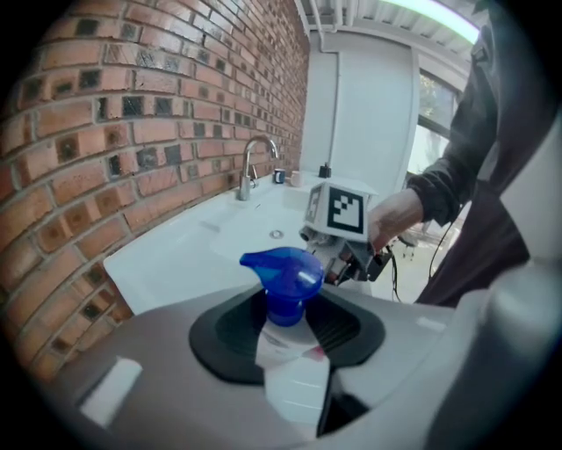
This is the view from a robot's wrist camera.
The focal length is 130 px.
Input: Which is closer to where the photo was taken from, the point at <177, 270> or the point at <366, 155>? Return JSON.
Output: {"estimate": "point at <177, 270>"}
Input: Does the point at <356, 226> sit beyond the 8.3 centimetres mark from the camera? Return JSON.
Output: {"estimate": true}
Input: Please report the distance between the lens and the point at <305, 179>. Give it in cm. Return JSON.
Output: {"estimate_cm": 112.8}
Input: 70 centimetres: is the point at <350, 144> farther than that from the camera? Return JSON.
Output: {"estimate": true}
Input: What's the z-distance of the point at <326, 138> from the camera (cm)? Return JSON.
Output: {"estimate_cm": 148.0}
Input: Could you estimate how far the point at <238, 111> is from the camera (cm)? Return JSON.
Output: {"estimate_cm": 43.6}
